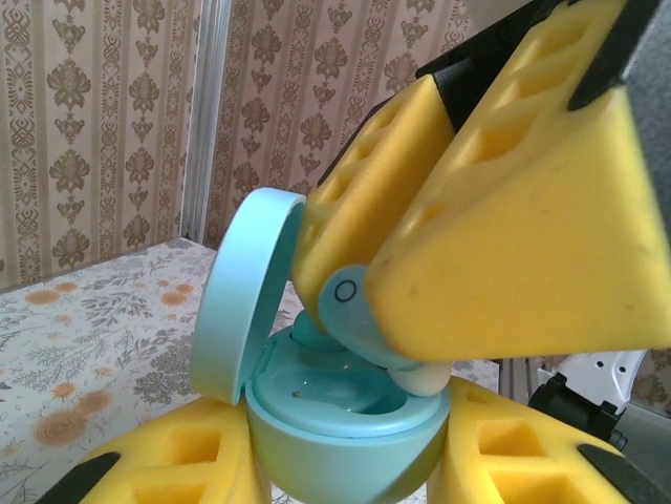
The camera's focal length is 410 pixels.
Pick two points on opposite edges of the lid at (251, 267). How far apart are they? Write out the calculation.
Physical span ≈ 3.8 cm
Edges: (209, 395), (277, 190)
Apparent span = √((277 − 209)² + (395 − 190)²) = 216 px
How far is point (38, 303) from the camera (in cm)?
58.3
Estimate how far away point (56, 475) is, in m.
0.367
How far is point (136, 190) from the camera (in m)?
0.802
